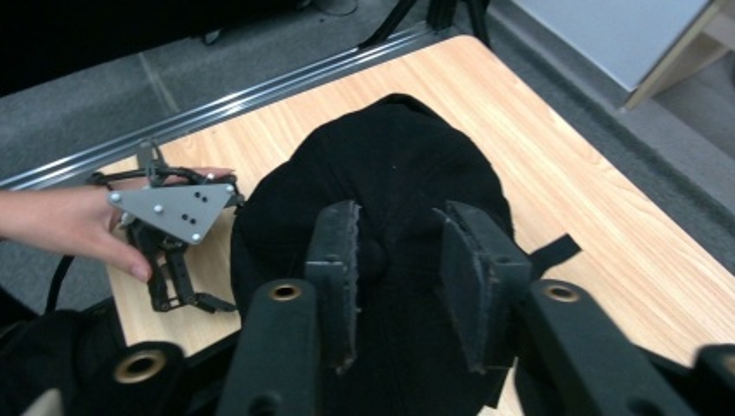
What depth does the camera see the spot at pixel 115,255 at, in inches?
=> 12in.
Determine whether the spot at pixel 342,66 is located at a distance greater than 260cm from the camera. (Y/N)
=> N.
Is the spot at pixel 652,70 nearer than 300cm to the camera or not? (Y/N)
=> Y.
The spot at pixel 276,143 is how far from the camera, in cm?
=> 49cm.
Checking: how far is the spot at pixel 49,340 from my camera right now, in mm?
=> 420mm.
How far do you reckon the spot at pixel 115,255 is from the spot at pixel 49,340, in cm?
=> 21cm.
